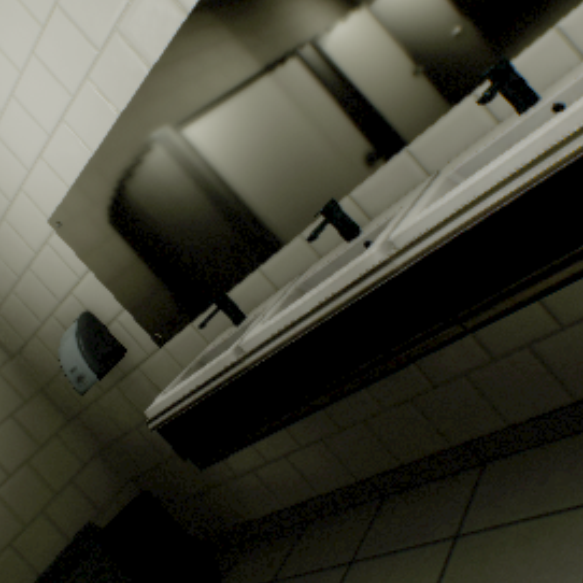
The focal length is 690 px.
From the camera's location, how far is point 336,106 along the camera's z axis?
2.29 metres

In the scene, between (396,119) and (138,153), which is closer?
(396,119)

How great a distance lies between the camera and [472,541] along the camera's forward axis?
2.34 metres

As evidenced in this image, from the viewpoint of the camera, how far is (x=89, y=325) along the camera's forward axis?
3.24 meters

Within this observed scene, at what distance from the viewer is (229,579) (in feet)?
11.1

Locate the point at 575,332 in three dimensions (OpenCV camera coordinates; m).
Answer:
(0.85, 0.14, 2.34)

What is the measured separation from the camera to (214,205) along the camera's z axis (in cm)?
268

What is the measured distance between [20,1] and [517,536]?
2571 millimetres

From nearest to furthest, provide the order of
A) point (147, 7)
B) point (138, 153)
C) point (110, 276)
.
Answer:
point (147, 7), point (138, 153), point (110, 276)

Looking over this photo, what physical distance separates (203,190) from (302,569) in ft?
5.43

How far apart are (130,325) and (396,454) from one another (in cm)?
134

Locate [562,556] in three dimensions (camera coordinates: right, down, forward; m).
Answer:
(0.72, 0.73, 2.01)

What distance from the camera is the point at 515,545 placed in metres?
2.18

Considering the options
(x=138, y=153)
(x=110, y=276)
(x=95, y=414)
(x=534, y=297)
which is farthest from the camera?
(x=95, y=414)

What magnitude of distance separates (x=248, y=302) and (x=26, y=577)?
1.88 m

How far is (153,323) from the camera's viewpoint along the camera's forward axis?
10.3ft

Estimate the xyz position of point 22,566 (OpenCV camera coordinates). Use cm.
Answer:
(-138, 142, 326)

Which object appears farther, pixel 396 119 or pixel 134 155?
pixel 134 155

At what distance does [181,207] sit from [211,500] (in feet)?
5.59

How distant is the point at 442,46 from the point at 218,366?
1.15m

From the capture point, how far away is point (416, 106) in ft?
7.20

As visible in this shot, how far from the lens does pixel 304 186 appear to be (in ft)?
8.12

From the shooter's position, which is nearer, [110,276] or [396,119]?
[396,119]
